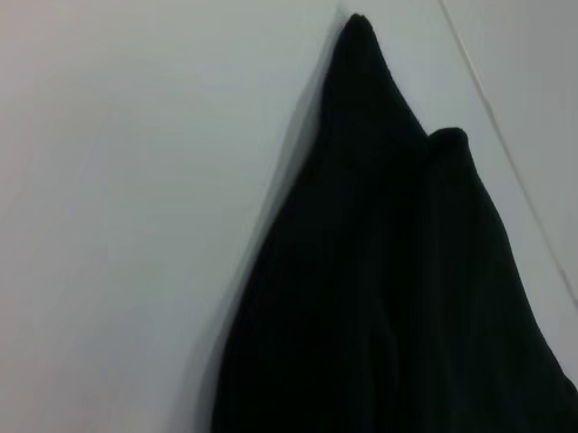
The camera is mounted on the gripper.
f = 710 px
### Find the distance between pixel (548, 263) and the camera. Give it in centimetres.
approx. 43.3 centimetres

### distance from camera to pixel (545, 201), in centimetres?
approx. 44.3 centimetres

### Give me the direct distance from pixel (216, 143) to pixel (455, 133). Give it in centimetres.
approx. 11.7 centimetres

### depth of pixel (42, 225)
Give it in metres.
approx. 0.145 metres

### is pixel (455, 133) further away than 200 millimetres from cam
yes

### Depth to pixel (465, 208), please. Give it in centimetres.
approx. 27.9 centimetres

